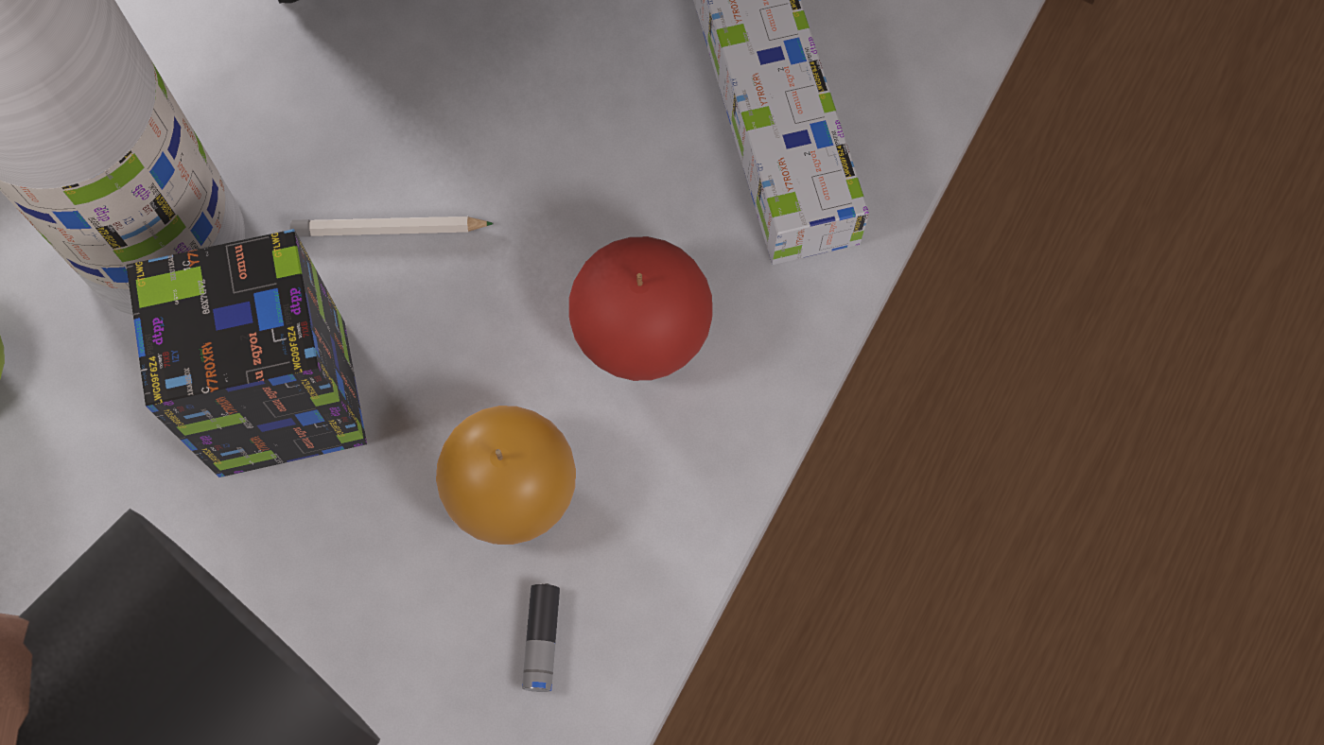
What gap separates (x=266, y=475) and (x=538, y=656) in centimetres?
17.0

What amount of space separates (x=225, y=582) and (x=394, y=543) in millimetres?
85

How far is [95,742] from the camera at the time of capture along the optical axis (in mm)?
388

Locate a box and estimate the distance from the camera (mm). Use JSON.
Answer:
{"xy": [245, 354], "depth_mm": 683}

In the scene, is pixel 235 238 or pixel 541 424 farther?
pixel 235 238

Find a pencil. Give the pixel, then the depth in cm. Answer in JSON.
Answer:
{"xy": [386, 226], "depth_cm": 82.5}

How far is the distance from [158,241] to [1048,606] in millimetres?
1137

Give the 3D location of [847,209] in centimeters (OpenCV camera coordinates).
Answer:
(9.4, -8.3, 79.2)

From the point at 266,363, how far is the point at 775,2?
337 millimetres

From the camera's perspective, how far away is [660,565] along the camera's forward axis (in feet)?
2.542

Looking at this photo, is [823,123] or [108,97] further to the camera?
[823,123]

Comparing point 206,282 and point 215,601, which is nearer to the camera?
point 215,601

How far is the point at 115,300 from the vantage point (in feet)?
2.624

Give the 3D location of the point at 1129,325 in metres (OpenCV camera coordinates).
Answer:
(0.517, -0.052, 1.732)

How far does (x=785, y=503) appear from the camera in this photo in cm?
166.7

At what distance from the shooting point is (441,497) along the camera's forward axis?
2.451 feet

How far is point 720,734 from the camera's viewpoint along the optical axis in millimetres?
1589

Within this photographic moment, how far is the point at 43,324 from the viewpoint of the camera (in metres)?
0.816

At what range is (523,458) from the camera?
730mm
